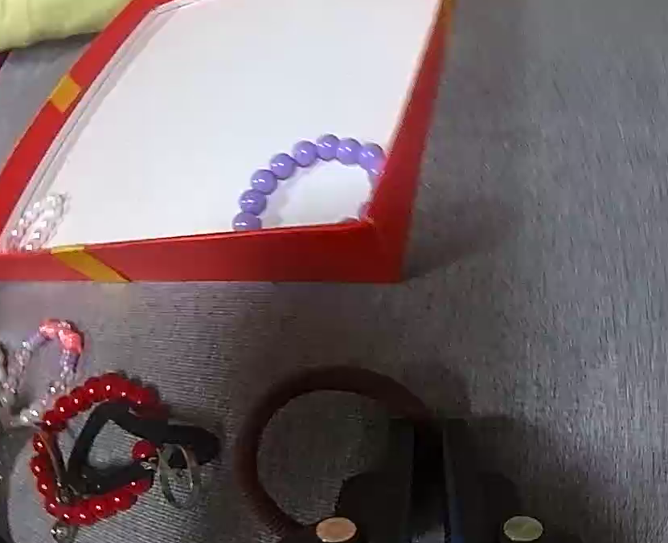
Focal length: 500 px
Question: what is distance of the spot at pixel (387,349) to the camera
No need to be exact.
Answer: Around 6 inches

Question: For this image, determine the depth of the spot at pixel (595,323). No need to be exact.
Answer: Around 5 inches

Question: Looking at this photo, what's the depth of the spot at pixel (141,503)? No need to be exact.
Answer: Around 6 inches

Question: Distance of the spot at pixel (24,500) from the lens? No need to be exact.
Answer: Around 6 inches

